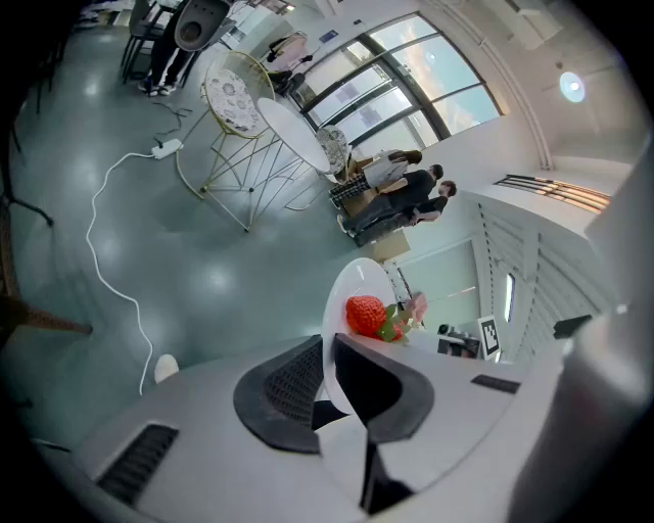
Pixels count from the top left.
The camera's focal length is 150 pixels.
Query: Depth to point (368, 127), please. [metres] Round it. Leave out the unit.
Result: 2.9
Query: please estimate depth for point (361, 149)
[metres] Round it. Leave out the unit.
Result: 3.2
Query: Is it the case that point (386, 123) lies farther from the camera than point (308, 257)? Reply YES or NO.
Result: YES
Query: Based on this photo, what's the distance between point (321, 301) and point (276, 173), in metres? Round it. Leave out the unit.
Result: 1.4
